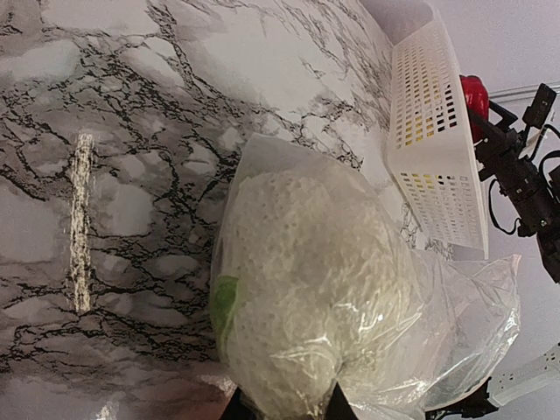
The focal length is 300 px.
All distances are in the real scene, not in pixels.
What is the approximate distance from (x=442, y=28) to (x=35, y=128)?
463 millimetres

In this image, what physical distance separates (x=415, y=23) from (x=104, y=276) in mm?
564

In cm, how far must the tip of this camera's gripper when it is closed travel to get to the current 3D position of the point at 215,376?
5.8

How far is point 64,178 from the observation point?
8.7cm

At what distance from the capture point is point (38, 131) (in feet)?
0.257

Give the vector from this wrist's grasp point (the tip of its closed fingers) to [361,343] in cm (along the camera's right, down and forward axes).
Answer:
(2.1, -1.6, -1.4)

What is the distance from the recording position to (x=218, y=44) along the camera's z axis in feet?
0.488

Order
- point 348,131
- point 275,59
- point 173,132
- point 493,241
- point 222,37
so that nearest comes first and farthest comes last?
point 173,132 < point 222,37 < point 275,59 < point 348,131 < point 493,241

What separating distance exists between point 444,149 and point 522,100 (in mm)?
706

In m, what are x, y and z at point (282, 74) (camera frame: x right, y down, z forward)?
(-0.002, -0.099, 0.193)

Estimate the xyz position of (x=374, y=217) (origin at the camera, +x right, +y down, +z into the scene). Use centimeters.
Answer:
(3.0, 0.1, 9.6)

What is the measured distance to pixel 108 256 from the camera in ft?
0.323

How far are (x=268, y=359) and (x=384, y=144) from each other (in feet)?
1.048

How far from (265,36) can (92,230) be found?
169 millimetres

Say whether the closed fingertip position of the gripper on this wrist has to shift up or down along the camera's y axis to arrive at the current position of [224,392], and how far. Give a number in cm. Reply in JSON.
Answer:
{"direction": "down", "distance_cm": 3.8}

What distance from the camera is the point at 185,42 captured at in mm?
131

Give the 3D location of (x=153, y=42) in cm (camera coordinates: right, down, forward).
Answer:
(-6.4, -8.4, 11.7)

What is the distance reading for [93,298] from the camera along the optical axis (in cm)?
9.1

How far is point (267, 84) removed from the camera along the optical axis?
17.9 centimetres

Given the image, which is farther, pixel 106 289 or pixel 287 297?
pixel 106 289

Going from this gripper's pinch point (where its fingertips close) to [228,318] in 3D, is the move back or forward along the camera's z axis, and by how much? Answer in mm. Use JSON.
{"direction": "back", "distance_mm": 19}

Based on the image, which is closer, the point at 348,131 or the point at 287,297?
the point at 287,297

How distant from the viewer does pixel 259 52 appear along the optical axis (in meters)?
0.175

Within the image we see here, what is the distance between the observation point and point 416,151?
285mm

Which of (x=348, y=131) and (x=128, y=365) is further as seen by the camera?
(x=348, y=131)

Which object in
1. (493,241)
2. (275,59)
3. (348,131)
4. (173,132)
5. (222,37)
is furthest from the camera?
(493,241)

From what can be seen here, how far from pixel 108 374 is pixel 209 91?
0.465 ft
